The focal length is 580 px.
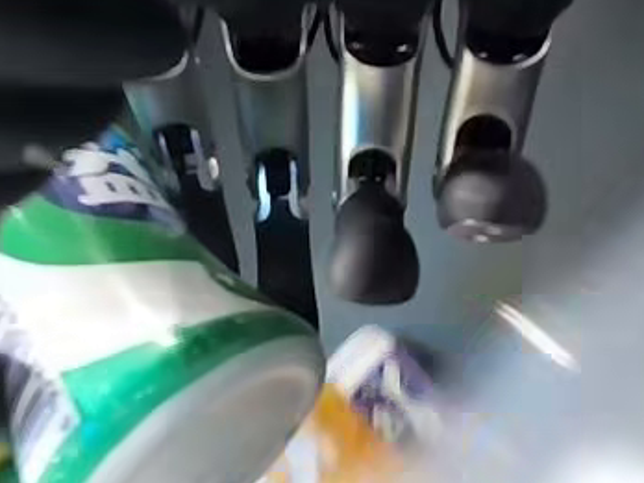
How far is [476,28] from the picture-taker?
9.5 cm

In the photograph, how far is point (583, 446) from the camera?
17.8cm

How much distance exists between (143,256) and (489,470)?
6.02 inches

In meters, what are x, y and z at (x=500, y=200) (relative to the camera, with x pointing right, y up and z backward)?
(0.032, 0.007, -0.107)

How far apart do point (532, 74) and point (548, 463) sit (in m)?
0.13

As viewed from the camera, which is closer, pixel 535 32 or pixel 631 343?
pixel 535 32

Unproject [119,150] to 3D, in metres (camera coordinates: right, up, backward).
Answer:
(-0.042, 0.019, -0.124)

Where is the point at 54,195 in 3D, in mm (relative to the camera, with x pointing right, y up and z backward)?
(-48, 8, -105)

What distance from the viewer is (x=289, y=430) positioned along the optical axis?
120mm

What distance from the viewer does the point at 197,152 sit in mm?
131

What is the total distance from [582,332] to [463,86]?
0.12 metres

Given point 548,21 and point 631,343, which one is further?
point 631,343

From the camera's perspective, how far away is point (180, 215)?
0.13 meters

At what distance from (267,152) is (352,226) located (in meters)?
0.02

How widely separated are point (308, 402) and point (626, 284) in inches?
4.92

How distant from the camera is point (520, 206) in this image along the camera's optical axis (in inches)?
4.22

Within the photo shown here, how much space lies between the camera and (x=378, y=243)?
0.392 feet

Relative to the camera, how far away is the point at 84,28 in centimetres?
5.5

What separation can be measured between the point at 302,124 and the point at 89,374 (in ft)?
0.22

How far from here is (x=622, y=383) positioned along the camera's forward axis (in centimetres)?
17.7
